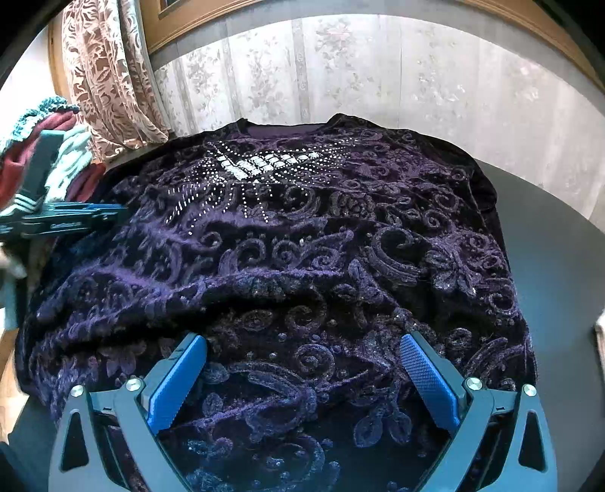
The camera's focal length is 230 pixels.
* **estimated depth of the point at (401, 101):** 32.9 cm
* **the point at (290, 90) camera range:** 39.5 cm
* **the point at (278, 80) camera distance:** 38.4 cm
* **the point at (346, 434) camera range:** 7.6 cm
* **Euclidean distance the point at (346, 65) to the point at (346, 434):** 50.5 cm
* **the point at (346, 65) depth:** 31.7 cm
* **the point at (338, 87) vs the point at (143, 406) nearer:** the point at (143, 406)
